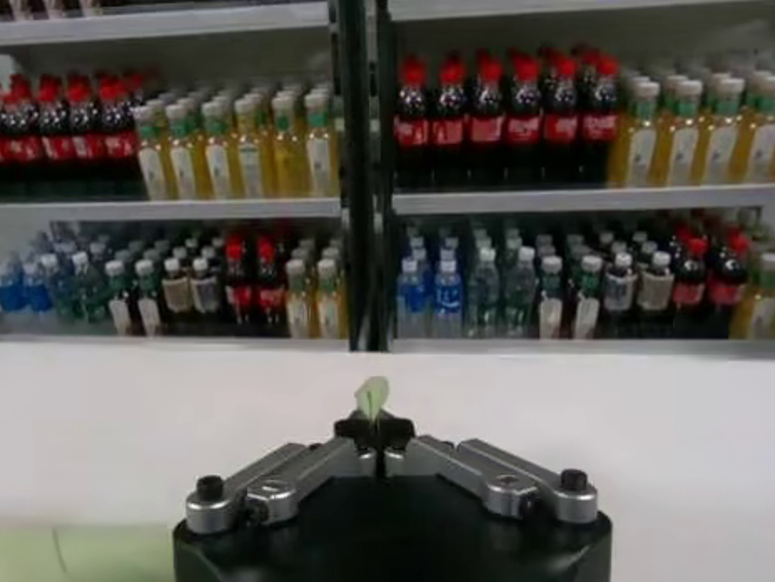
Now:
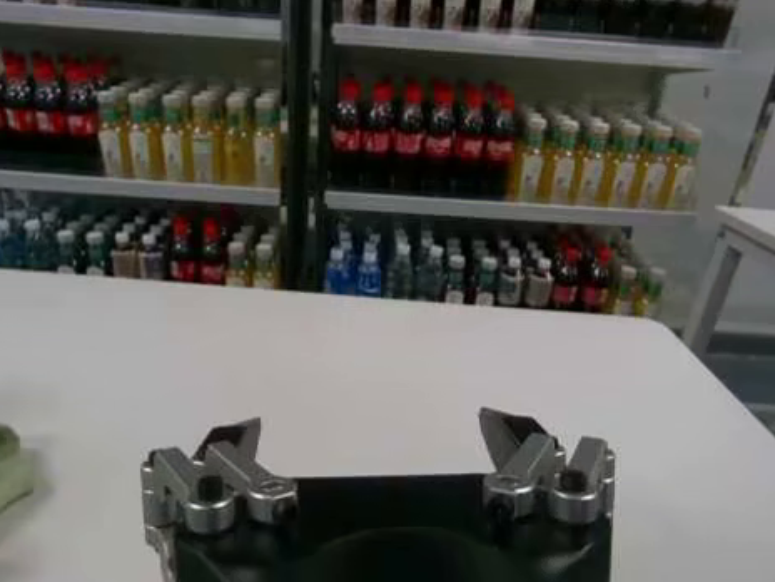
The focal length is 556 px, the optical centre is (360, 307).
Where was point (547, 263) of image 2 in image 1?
[664, 258]
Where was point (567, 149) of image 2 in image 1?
[686, 117]
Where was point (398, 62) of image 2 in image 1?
[465, 36]
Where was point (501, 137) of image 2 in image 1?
[602, 111]
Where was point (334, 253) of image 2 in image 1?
[406, 265]
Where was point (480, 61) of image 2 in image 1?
[564, 22]
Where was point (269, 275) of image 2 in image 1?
[334, 294]
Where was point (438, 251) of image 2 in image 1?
[528, 253]
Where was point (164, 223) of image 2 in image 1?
[217, 244]
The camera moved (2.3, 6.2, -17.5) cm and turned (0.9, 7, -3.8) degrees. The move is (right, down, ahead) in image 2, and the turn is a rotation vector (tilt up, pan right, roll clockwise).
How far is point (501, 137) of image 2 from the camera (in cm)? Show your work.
Match in image 1: (602, 111)
Lens distortion: small
Without the rotation = (602, 111) rotated by (-0.9, -7, 3.8) degrees = (535, 143)
Shift in x = 535 - 501 = 34 px
Pixels from centre = 535 - 360 = 175 px
Depth = (focal length * move right - pixels from centre * move ahead) / shift = (556 * 2.3 - 175 * (-17.5)) / 34 = (1278.8 - (-3062.5)) / 34 = 4341.3 / 34 = 127.7 cm
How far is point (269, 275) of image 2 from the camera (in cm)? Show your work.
Match in image 1: (334, 294)
Lens distortion: small
Without the rotation = (334, 294) rotated by (-0.9, -7, 3.8) degrees = (266, 299)
Shift in y = 299 - 275 = 24 px
Pixels from centre = 299 - 307 = -8 px
Depth = (focal length * move down - pixels from centre * move ahead) / shift = (556 * 6.2 - (-8) * (-17.5)) / 24 = (3447.2 - 140) / 24 = 3307.2 / 24 = 137.8 cm
